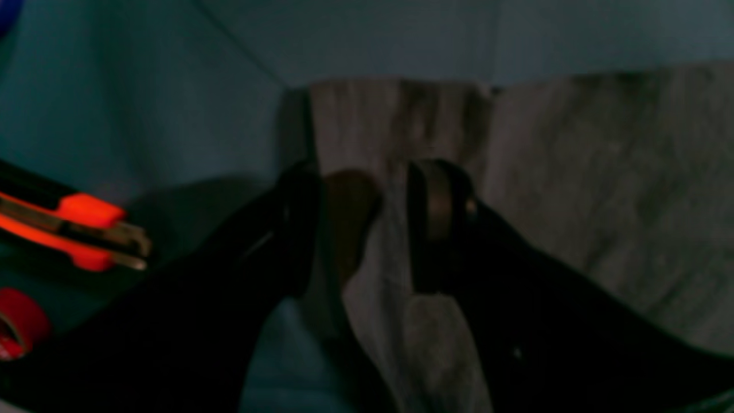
The camera is separated from the orange utility knife located at (74,232) by 13.7cm.
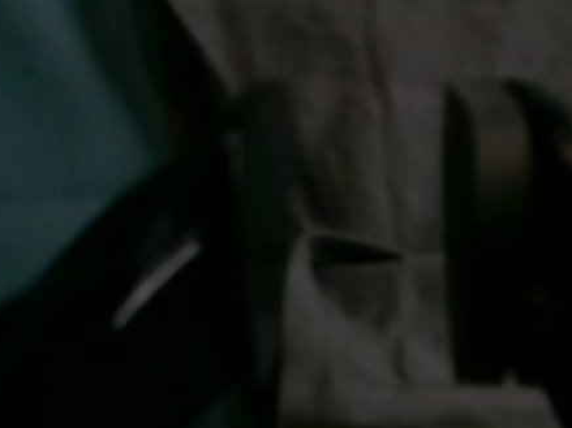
The camera is separated from pixel (9,20) by 23.0cm.
